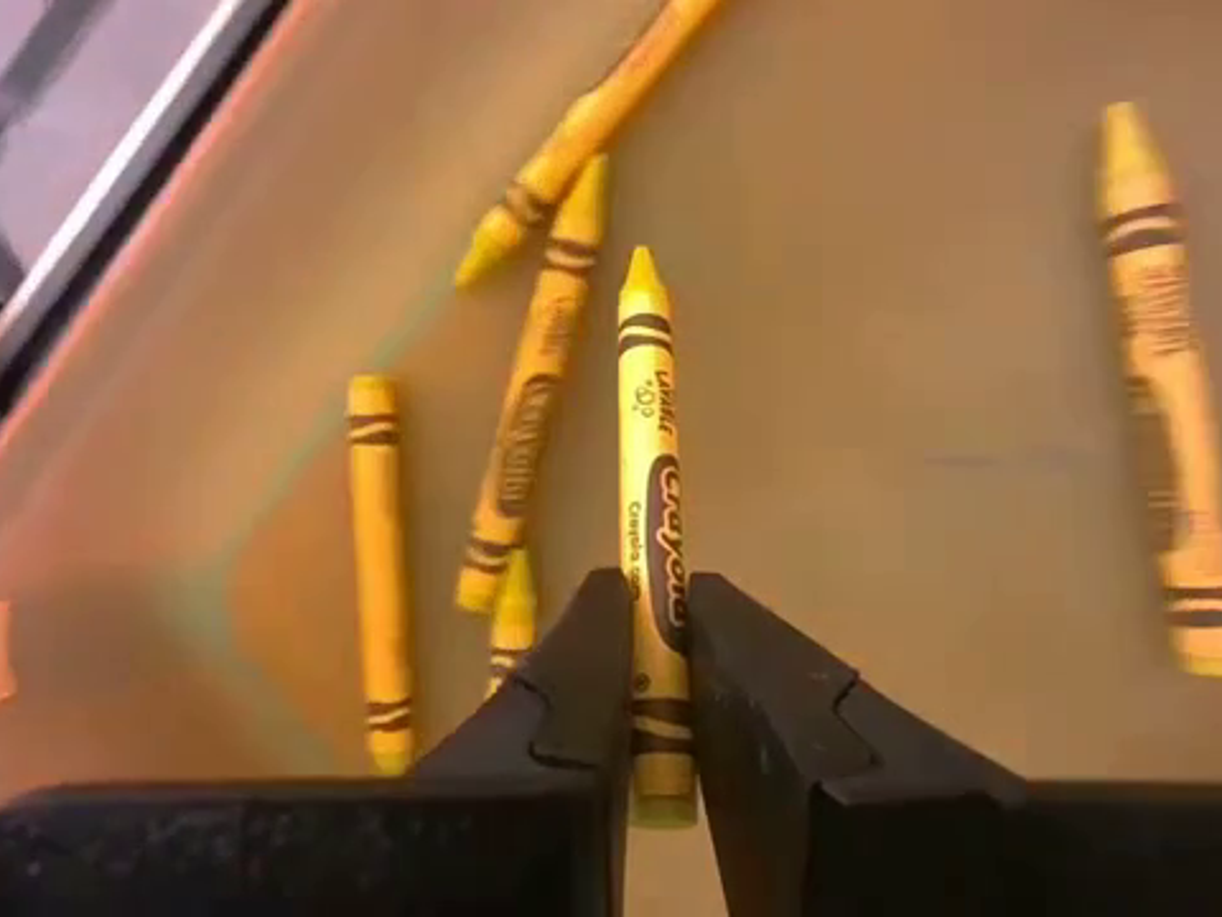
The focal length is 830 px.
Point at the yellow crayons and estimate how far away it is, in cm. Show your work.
Pixel: (1151, 383)
Endpoints: (1120, 103), (1216, 676)
Span in pixels = sqrt((1216 - 1120)^2 + (676 - 103)^2) = 581 px
Real span ≈ 9.5 cm
Depth = focal length * real span / span in pixels = 830 * 9.5 / 581 = 13.6 cm
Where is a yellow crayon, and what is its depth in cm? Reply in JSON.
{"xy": [647, 485], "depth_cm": 10.6}
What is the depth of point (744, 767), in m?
0.072
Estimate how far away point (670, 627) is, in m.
0.094
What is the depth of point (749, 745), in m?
0.070
